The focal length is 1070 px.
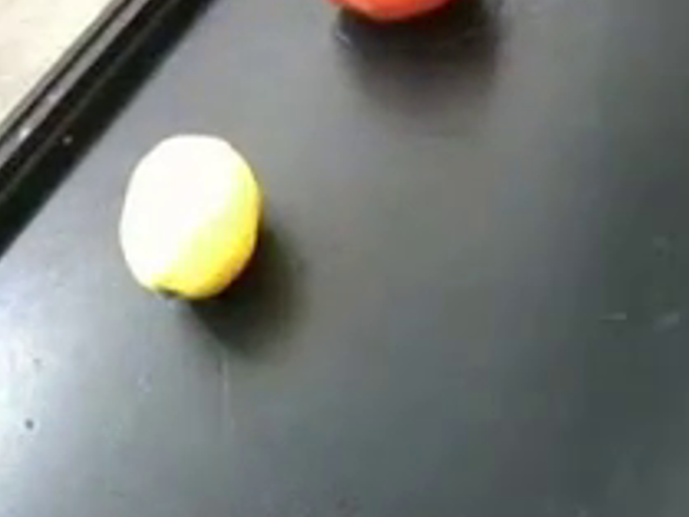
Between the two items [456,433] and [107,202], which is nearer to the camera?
[456,433]

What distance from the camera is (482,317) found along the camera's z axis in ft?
1.261

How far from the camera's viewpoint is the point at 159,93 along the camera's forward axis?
52.1cm

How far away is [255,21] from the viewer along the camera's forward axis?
20.94 inches

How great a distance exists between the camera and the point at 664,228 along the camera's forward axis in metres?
0.381

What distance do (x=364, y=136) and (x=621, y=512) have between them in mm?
205

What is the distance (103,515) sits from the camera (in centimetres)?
38.9

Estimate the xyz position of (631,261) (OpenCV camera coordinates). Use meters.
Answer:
(0.104, 0.001, 0.377)

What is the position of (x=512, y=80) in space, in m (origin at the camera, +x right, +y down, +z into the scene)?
(0.072, -0.074, 0.452)

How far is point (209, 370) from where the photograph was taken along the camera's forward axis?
0.412 metres

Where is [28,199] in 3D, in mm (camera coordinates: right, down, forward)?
(-138, -25, 505)

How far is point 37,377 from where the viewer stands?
1.443 feet

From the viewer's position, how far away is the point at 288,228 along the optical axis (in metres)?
0.443

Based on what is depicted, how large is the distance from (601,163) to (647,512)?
5.79 inches

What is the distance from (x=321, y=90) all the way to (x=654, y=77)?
14.6 centimetres

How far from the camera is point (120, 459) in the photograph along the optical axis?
1.318 ft

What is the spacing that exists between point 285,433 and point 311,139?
14.2cm

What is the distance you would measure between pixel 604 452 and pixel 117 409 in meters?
0.187

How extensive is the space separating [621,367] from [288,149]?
0.607 ft
